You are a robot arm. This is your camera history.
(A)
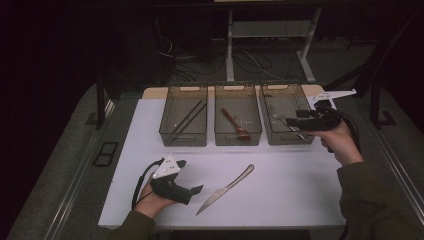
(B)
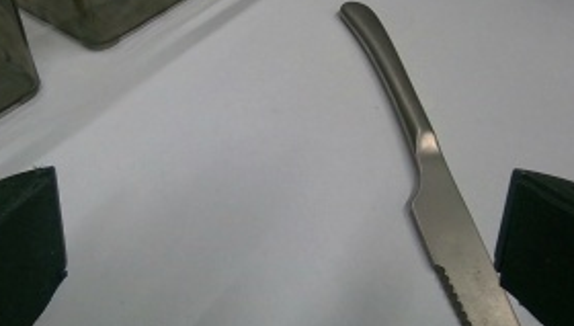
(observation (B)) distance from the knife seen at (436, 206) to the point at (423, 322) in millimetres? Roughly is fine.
46 millimeters
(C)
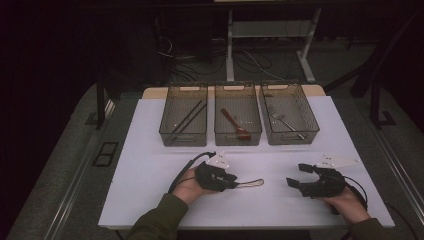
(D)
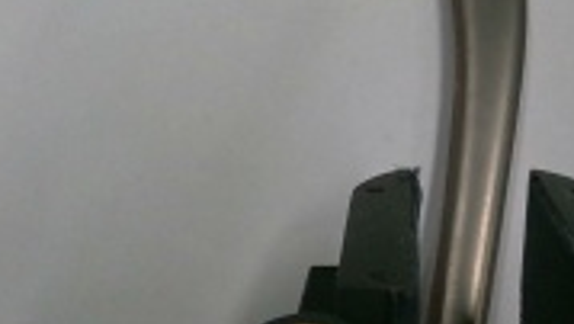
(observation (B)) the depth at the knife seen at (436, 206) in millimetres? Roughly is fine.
176 millimeters
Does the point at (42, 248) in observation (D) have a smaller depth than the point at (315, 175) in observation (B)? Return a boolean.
True
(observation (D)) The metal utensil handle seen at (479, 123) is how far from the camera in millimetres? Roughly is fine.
136 millimeters
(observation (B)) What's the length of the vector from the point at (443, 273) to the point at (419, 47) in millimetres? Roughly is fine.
139 millimeters
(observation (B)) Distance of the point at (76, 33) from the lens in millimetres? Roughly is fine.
210 millimeters
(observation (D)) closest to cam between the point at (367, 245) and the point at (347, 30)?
The point at (367, 245)
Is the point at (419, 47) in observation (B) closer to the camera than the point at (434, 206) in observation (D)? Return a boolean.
False
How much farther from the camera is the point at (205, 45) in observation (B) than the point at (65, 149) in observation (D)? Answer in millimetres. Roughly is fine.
87 millimeters
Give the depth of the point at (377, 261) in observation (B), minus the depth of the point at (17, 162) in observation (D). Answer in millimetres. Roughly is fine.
21 millimeters
